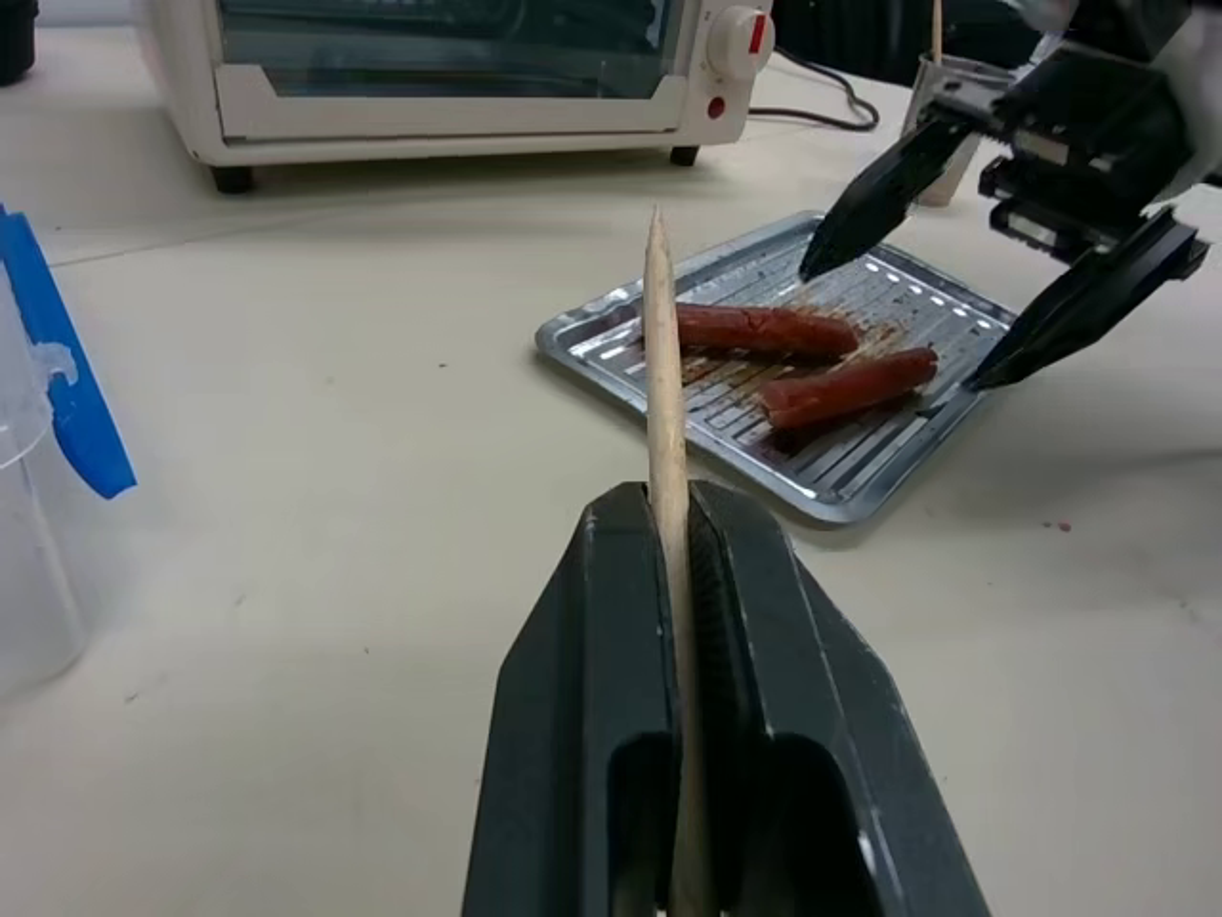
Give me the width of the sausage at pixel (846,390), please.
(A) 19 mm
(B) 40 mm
A

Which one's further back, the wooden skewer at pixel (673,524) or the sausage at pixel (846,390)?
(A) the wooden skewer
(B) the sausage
B

